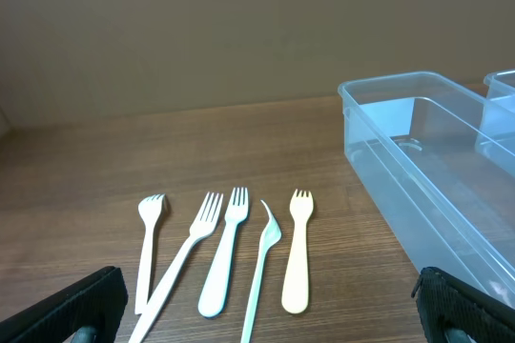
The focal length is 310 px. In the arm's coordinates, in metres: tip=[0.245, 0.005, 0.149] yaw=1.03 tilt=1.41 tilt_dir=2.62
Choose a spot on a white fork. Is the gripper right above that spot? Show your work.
White fork: pixel (212, 300)
Spot straight below the gripper: below the image
Gap right in the image ≈ -0.066 m
Gap up in the image ≈ 0.094 m
Image right, in the arm's axes = (cos(yaw), sin(yaw)) = (cos(1.03), sin(1.03)) = (0.515, 0.857)
Image up, in the arm's axes = (-sin(yaw), cos(yaw)) = (-0.857, 0.515)
Move = gap right × image right + gap up × image up = -0.066 × (0.515, 0.857) + 0.094 × (-0.857, 0.515) = (-0.115, -0.008) m
Target = tip + move = (0.245, 0.005) + (-0.115, -0.008) = (0.130, -0.003) m
Length of the move = √((-0.115)² + (-0.008)²) = 0.115 m
Lined up (within 0.02 m)? 0.115 ≥ 0.02, so no
